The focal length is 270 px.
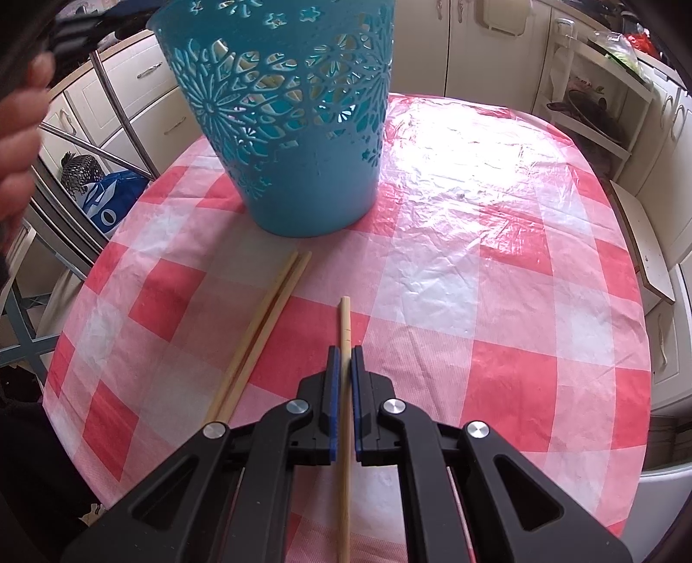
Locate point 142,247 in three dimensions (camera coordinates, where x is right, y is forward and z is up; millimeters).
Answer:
(-181, 182, 38)

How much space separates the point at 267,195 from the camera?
13.7 centimetres

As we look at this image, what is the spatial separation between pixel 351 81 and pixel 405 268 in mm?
104

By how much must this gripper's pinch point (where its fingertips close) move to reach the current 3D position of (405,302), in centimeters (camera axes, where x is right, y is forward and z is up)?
(3.1, 1.1, 3.0)

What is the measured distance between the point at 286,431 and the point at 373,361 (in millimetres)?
67

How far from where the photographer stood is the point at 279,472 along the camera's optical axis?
0.052 m

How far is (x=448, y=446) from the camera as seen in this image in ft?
0.213

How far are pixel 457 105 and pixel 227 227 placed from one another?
30.2 cm

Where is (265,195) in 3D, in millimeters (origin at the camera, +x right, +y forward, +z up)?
(-45, 138, 53)

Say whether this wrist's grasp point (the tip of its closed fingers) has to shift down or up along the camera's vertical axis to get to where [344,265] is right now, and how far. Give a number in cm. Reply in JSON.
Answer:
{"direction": "up", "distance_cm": 5.1}

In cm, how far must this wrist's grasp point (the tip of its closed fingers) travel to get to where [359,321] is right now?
2.3

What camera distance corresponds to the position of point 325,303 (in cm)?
14.5

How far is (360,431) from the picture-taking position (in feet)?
0.238

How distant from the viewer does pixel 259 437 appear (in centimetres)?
6.3

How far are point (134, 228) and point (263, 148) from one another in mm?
195

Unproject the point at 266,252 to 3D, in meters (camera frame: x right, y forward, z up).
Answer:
(-0.052, 0.166, 0.024)

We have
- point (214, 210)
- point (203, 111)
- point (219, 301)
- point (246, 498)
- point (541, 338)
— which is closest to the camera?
point (246, 498)

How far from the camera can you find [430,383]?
117mm

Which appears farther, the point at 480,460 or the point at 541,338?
the point at 541,338

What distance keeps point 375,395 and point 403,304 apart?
0.064 m

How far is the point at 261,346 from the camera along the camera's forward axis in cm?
13.4

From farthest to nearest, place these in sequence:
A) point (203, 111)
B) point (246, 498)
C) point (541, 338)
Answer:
point (541, 338)
point (203, 111)
point (246, 498)

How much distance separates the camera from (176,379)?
12.7 centimetres

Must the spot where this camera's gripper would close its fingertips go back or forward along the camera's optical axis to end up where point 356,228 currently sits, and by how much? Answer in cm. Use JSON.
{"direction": "forward", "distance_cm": 4.0}

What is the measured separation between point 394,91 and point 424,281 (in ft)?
3.668

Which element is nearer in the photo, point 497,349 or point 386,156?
point 497,349

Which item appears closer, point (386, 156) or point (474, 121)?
point (386, 156)
